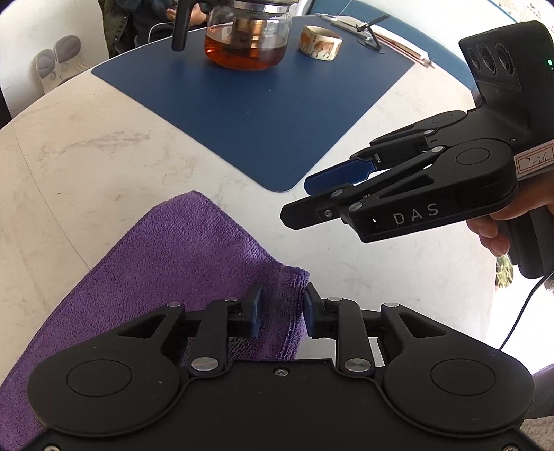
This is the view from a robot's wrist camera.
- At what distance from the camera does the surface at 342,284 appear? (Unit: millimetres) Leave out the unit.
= 200
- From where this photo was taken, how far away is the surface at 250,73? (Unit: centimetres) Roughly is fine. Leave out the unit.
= 34
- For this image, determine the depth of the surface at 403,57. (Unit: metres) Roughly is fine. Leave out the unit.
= 0.71
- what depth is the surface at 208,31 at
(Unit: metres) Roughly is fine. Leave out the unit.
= 0.29
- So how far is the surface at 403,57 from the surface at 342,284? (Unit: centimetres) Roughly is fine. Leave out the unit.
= 92
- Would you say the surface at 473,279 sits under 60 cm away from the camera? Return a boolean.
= True
